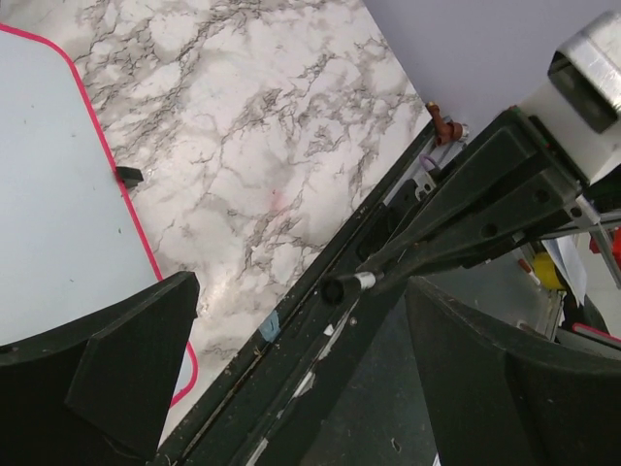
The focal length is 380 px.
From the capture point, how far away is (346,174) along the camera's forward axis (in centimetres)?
58.9

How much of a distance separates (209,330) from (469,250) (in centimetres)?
29.5

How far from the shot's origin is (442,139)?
0.74m

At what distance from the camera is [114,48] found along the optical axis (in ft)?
1.34

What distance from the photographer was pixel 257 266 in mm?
470

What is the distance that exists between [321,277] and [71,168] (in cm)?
32.2

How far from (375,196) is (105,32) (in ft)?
1.38

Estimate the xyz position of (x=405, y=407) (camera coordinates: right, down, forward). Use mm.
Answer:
(141, 259, 578)

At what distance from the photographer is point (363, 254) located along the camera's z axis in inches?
22.77

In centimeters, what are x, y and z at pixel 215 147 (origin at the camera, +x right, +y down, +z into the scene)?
(-11.9, -11.0, 46.3)

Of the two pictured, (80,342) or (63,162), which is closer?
(80,342)

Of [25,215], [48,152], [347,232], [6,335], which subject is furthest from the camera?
[347,232]

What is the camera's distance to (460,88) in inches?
28.74

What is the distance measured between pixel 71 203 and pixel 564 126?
353 mm

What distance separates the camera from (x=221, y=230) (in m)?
0.45

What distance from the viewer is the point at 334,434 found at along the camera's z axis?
494 mm

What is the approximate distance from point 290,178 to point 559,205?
1.219ft

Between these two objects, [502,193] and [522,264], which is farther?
[522,264]

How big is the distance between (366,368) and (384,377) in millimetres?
40

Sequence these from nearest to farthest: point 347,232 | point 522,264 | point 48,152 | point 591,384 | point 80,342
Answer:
point 591,384 → point 80,342 → point 48,152 → point 347,232 → point 522,264

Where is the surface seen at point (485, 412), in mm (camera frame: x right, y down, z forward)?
(40, 40, 86)

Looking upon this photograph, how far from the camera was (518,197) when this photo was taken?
206 millimetres

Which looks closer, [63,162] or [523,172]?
[523,172]
